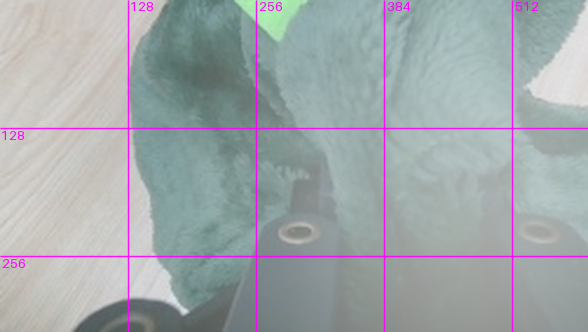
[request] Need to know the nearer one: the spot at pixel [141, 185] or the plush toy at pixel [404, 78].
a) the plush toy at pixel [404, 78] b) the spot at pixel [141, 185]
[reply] a
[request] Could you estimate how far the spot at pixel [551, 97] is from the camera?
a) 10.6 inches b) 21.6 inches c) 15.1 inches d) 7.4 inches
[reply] a
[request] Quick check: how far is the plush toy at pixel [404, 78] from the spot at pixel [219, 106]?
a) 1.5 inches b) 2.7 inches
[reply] b
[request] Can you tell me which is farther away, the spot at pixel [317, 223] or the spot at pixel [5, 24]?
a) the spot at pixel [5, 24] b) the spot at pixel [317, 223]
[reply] a
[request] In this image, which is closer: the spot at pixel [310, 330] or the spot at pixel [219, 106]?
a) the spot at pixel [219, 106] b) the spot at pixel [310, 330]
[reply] b
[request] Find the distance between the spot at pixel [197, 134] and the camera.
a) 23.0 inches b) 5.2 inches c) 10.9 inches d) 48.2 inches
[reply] b
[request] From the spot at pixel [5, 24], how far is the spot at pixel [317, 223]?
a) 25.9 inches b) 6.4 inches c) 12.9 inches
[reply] c
